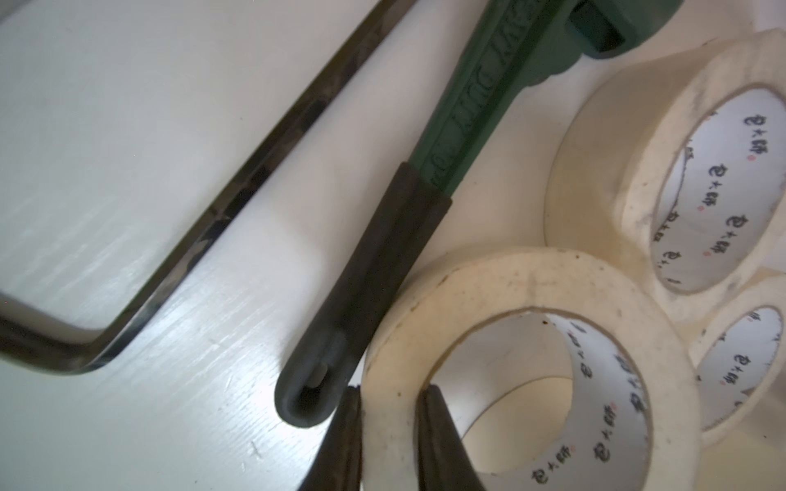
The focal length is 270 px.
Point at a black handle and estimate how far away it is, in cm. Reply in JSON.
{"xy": [413, 207], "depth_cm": 10.3}
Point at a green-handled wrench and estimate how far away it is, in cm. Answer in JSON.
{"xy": [530, 38], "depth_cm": 9.4}
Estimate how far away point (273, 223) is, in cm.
10.1
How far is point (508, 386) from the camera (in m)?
0.163
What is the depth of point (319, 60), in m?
0.092
